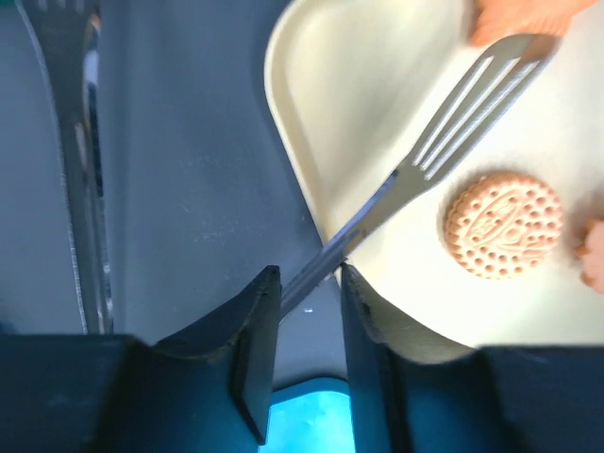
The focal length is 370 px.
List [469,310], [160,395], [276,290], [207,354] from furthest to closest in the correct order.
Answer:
[469,310] → [276,290] → [207,354] → [160,395]

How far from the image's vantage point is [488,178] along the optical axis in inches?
6.26

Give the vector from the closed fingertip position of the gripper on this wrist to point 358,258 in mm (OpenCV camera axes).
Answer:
(23, -4, 27)

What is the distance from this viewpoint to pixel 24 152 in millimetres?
162

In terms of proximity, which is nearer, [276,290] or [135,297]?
[276,290]

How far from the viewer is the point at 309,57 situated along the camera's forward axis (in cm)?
14.6

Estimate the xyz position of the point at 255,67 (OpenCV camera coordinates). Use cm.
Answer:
(-2.1, -6.5, 14.9)

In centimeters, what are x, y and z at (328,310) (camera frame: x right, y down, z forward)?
(1.1, 4.3, 18.8)

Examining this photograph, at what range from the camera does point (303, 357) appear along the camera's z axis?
198 millimetres

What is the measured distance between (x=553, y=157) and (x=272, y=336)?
0.464 ft

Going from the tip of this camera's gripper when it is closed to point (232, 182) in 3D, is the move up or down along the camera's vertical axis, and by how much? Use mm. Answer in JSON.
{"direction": "up", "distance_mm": 39}

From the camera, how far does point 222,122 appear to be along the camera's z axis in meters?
0.157

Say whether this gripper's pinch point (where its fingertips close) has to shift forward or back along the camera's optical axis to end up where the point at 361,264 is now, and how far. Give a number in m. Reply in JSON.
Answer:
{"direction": "forward", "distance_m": 0.028}

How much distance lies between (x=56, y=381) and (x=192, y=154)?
140mm

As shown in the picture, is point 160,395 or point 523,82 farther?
point 523,82

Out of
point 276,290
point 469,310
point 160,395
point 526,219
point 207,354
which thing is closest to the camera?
point 160,395

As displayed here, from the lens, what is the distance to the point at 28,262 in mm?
180

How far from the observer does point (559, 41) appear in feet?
0.441

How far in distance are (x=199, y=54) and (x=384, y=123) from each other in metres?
0.080

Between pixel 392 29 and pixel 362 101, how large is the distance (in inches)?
1.12

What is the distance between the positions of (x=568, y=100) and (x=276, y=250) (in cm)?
14.1

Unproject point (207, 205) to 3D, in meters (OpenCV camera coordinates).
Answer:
(-0.046, -0.010, 0.169)

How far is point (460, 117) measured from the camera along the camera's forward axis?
0.137 m

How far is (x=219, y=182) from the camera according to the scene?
0.165 meters

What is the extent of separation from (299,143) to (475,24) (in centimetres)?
8.2

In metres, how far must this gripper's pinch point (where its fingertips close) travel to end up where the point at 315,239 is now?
0.029
